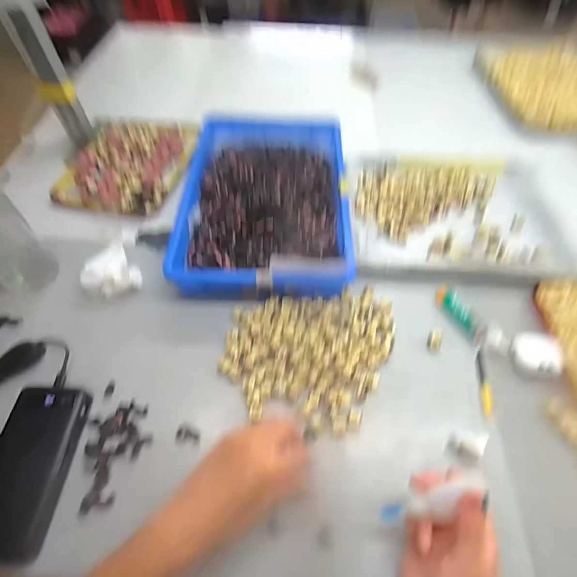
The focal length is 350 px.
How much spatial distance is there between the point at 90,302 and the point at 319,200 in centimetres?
36.1

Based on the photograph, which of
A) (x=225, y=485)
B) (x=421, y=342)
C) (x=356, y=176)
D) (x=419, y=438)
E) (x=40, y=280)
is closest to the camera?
(x=225, y=485)

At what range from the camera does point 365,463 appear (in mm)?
364

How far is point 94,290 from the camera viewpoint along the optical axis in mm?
467

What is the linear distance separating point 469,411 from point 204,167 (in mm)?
527

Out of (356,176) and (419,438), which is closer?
(419,438)

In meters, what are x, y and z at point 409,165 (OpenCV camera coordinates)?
(0.219, -0.221, 0.630)

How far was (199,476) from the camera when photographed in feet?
0.968

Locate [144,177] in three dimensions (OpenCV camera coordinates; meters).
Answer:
(-0.248, -0.190, 0.599)

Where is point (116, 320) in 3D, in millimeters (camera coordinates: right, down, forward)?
(-228, 43, 464)

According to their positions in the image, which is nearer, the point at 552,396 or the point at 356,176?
the point at 552,396

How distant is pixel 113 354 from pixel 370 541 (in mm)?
353

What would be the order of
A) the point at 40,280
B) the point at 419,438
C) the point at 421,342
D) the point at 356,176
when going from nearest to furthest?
the point at 419,438, the point at 421,342, the point at 40,280, the point at 356,176

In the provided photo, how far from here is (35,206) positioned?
0.648 m

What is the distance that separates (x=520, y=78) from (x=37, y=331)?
1098 mm

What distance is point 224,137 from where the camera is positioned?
0.644m

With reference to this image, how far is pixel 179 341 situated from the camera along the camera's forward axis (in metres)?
0.456

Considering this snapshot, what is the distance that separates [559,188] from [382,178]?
36.7cm

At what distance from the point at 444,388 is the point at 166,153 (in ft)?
1.998

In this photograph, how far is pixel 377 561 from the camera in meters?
0.320

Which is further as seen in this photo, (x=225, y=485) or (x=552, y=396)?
(x=552, y=396)

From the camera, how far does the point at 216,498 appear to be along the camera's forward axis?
0.926 feet

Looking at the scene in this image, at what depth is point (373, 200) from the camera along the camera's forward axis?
1.943 feet
